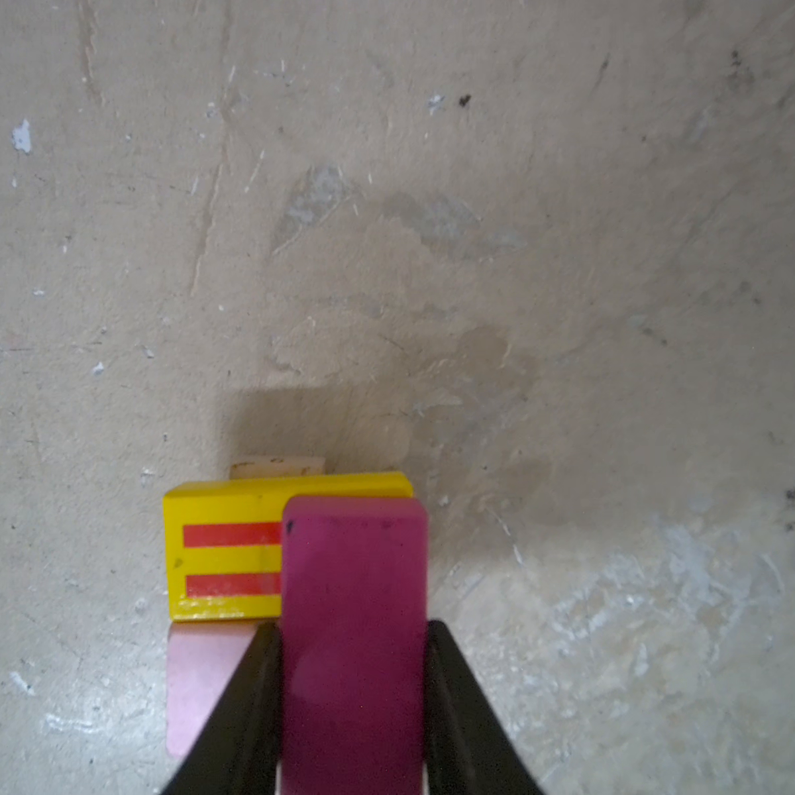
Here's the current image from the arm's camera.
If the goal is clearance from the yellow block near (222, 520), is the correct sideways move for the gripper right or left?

right

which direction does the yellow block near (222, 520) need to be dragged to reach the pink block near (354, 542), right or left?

right

